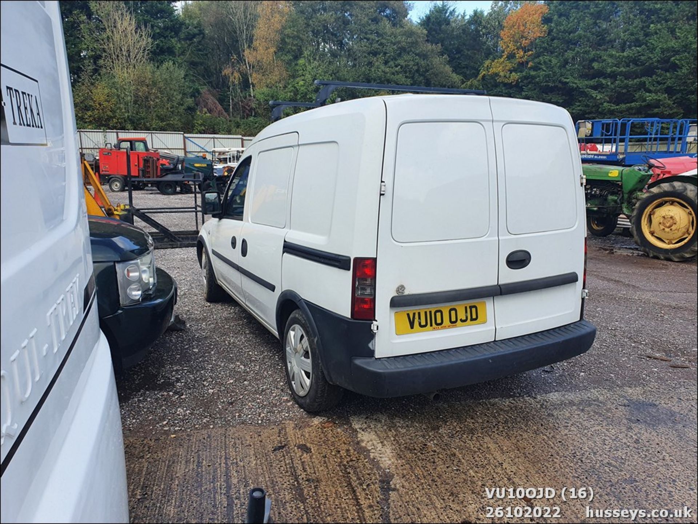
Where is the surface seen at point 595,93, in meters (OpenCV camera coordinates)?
(17.04, -11.65, 33.00)

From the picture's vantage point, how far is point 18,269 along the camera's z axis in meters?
0.96

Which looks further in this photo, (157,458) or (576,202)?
(576,202)

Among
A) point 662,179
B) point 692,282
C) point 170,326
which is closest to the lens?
point 170,326

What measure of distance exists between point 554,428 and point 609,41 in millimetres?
39478

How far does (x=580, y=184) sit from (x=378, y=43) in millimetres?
41782

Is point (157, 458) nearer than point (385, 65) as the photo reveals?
Yes

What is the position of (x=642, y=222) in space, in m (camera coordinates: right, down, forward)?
(5.29, -0.71, 8.60)

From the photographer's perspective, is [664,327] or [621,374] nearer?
[621,374]

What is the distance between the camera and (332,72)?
1613 inches

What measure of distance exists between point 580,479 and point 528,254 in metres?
1.30

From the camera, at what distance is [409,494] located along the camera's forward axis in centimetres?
246

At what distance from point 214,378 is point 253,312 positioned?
0.69 m

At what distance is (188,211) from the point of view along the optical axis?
27.9 feet

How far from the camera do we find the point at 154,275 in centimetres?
346

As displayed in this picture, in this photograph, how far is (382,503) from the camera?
2.40 m

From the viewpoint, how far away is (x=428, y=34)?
157ft

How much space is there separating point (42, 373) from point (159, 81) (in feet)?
127

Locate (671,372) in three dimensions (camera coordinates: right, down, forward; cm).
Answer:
(265, 90, 392)

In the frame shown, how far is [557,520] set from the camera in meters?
2.31

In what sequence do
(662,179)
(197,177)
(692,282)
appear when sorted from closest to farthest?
(692,282), (662,179), (197,177)

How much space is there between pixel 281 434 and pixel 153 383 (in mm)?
1261

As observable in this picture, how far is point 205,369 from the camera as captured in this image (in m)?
3.91
